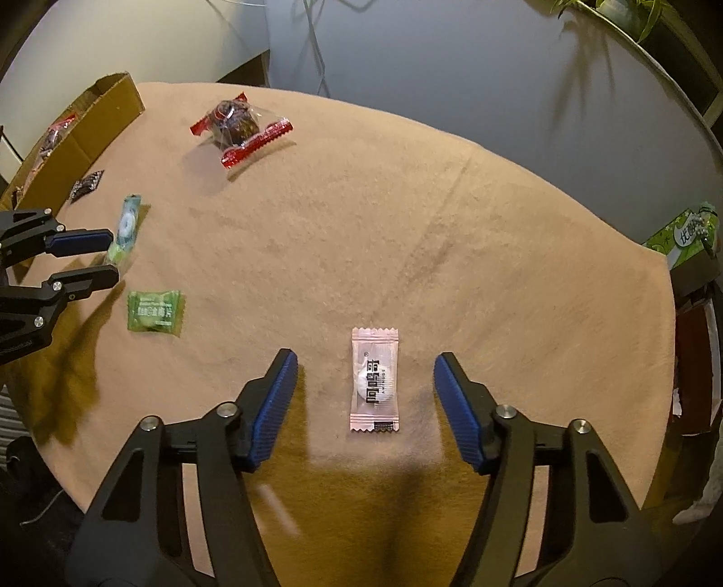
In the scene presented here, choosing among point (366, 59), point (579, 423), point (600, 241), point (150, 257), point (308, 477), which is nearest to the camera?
point (579, 423)

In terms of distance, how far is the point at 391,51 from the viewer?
1.433 ft

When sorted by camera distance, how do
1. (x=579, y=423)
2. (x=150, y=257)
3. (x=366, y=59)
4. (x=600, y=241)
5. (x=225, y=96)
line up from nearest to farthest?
(x=579, y=423) < (x=150, y=257) < (x=600, y=241) < (x=225, y=96) < (x=366, y=59)

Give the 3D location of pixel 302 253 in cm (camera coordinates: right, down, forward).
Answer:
(-3.3, -1.8, 15.4)

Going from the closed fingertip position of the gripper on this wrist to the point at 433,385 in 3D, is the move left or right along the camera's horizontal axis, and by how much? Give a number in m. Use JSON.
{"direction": "right", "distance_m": 0.035}

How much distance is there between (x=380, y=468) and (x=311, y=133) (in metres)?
0.226

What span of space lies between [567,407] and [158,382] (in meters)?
0.243

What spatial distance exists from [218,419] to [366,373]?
0.075 meters

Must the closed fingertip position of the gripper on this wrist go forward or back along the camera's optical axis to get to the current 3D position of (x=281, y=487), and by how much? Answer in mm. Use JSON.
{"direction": "back", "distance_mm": 21}

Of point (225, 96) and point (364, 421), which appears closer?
point (364, 421)

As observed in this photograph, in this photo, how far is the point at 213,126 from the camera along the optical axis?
0.168m

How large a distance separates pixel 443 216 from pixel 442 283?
47 mm

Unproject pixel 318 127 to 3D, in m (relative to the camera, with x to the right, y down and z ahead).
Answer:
(-0.035, -0.126, 0.195)

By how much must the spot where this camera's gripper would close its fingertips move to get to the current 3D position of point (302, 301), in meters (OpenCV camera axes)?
(-0.032, -0.028, 0.015)

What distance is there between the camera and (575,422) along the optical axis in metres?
0.064

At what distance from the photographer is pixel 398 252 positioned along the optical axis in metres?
0.157

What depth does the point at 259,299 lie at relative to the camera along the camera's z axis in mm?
143

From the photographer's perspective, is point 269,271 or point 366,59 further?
point 366,59

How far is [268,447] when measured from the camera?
0.075 meters

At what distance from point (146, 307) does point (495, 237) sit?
22.5 centimetres

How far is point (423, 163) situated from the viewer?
184mm

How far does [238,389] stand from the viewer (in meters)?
0.126

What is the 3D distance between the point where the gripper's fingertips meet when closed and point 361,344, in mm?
10

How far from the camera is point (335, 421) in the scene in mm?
123

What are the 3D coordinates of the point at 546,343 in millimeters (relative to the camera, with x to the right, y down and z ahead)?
(112, 35, 139)

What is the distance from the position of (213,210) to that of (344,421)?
15.2cm

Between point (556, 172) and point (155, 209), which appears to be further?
point (556, 172)
